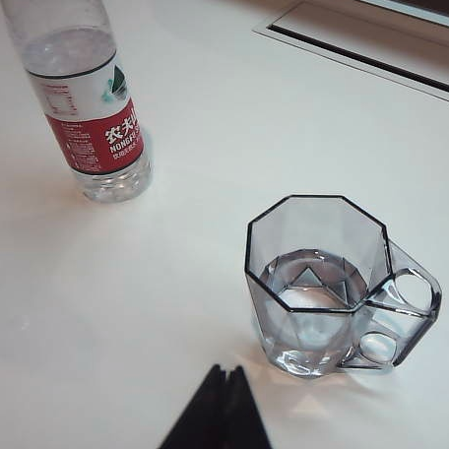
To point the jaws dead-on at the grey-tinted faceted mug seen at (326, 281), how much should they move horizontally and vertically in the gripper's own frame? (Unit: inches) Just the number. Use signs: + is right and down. [1.7, 4.8]
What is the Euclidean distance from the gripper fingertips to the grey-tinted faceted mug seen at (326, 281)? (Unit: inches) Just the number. 8.6
